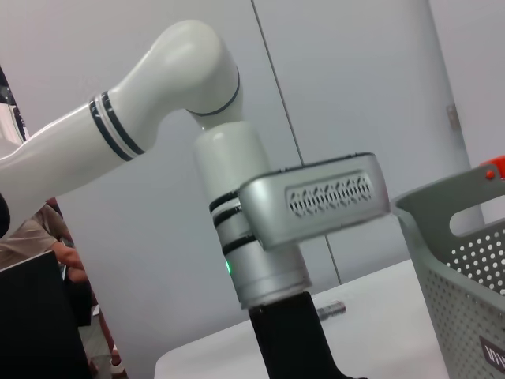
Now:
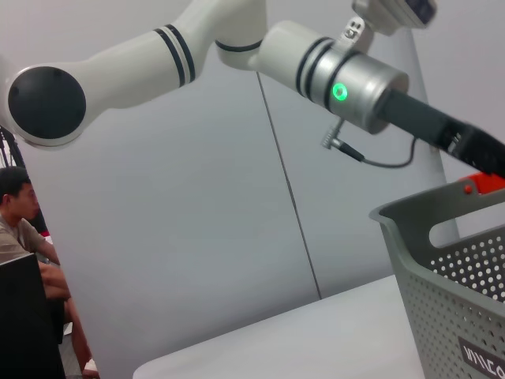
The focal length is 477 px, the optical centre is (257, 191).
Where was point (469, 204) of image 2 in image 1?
[491, 190]
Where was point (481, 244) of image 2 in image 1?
[503, 231]
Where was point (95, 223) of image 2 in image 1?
[111, 215]
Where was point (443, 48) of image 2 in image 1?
[463, 21]
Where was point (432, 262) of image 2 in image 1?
[453, 251]
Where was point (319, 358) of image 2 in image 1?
[339, 346]
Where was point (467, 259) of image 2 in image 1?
[490, 247]
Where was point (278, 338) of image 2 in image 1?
hidden
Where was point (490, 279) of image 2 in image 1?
out of view
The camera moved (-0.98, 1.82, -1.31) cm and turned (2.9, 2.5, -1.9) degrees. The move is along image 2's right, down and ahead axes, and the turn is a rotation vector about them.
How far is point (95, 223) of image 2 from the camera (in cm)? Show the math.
Match in image 1: (111, 215)
Lens distortion: small
Without the rotation = (111, 215) rotated by (-2.9, -2.5, 1.9) degrees = (86, 235)
Disparity in y = 235 - 223 = 12 px
Pixels from centre = 235 - 191 = 44 px
Depth = (focal length * move down - pixels from centre * move ahead) / disparity = (477 * 1.82 - 44 * (-1.31)) / 12 = (868.14 - (-57.64)) / 12 = 925.78 / 12 = 77.1 cm
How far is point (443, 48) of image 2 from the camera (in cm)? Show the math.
Match in image 1: (463, 21)
Lens distortion: small
Without the rotation = (463, 21) rotated by (-2.9, -2.5, 1.9) degrees = (441, 57)
Disparity in y = 57 - 48 = 9 px, too small to triangulate
Depth ~ 73.9 cm
